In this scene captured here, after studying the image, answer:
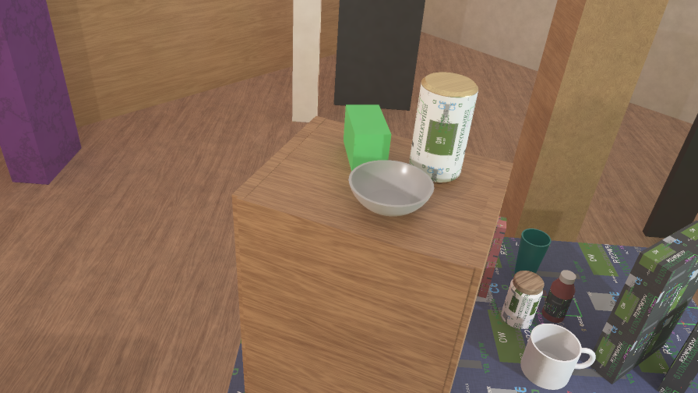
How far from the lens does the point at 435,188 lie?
665mm

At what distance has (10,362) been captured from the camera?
1777mm

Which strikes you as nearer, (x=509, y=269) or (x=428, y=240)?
(x=428, y=240)

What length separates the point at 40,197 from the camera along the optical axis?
2.522 meters

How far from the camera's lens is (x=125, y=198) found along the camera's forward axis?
2561mm

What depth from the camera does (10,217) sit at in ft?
7.827

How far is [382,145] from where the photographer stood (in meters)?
0.666

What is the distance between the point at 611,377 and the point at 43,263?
2055 millimetres

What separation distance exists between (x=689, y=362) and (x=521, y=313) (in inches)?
11.64

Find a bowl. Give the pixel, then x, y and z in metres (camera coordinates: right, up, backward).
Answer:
[390,187], at (0.050, 0.011, -0.649)

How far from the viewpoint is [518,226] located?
2055 mm

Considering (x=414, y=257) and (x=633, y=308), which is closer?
(x=414, y=257)

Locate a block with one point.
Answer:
(365, 134)

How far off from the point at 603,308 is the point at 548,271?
0.145 m

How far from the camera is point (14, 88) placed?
2329 millimetres

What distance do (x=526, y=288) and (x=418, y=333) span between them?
53.3cm

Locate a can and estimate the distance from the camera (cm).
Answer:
[442,125], 62.4 cm

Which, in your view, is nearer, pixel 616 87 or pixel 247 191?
pixel 247 191

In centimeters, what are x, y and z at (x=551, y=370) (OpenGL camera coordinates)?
(36.9, -31.8, -99.3)

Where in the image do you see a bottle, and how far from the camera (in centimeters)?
[559, 297], 112.4 centimeters

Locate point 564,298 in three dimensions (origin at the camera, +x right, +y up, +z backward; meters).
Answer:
(0.444, -0.210, -1.122)
